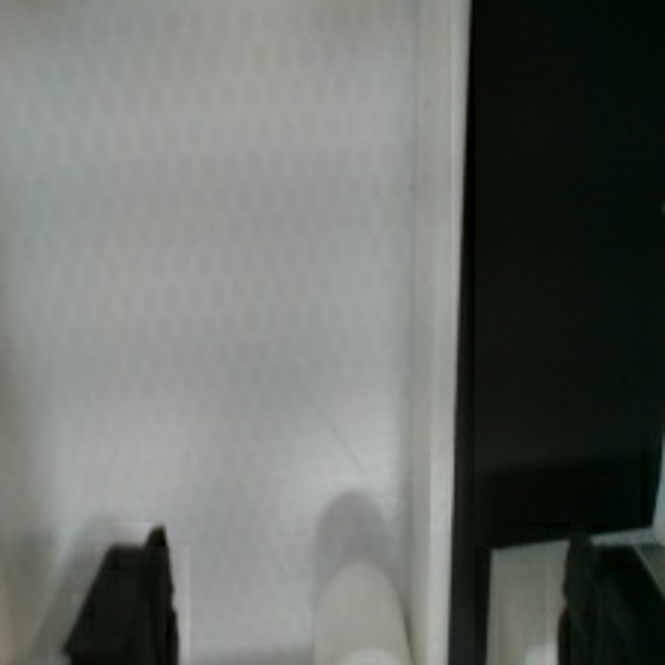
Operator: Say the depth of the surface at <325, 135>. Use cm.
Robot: approx. 14 cm
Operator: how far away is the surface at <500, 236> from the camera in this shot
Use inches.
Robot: approx. 6 in
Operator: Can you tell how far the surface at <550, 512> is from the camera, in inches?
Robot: approx. 7 in
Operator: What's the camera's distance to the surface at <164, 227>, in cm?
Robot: approx. 14 cm
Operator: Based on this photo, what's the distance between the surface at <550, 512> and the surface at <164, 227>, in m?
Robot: approx. 0.15 m
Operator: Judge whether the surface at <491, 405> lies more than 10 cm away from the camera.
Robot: yes
